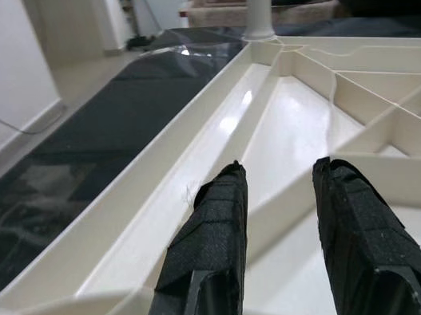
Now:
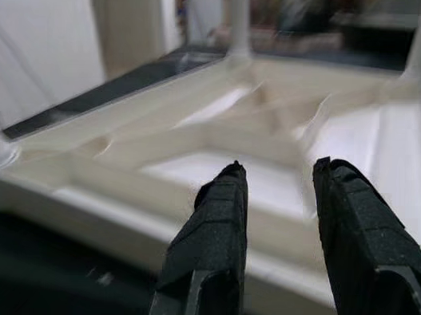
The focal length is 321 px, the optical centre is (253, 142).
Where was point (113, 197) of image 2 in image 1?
out of view
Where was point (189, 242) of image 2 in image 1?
on the gripper
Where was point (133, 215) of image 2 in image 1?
out of view
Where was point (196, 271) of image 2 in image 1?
on the gripper
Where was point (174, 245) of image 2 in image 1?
on the gripper
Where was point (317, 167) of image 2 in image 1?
on the gripper
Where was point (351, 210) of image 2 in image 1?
on the gripper
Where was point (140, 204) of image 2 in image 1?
out of view
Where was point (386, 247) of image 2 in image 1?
on the gripper
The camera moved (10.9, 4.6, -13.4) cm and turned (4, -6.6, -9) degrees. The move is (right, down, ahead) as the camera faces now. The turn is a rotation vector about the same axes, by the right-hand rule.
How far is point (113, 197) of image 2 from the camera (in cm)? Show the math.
Same point in image 1: out of view, so can't triangulate
Depth by eye ≈ 21.1 cm
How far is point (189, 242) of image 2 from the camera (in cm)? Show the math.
Same point in image 1: it moves with the camera, so can't triangulate
Depth by eye ≈ 6.6 cm
